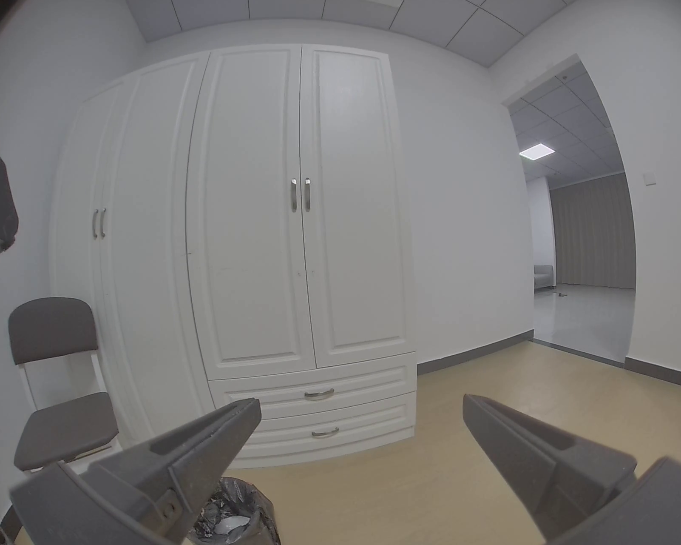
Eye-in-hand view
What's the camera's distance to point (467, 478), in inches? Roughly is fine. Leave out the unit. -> 21
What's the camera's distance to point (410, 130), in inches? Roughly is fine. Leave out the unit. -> 55
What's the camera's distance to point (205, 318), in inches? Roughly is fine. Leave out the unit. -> 26
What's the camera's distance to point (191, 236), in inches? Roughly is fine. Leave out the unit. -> 26
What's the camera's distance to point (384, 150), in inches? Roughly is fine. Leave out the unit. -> 31
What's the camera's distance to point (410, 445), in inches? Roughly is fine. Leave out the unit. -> 31
